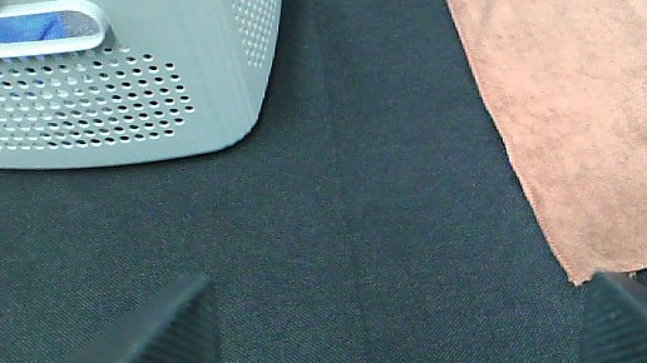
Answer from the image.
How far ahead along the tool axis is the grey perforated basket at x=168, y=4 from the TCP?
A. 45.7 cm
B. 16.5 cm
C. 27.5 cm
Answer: C
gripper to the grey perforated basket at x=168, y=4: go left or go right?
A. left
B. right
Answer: A
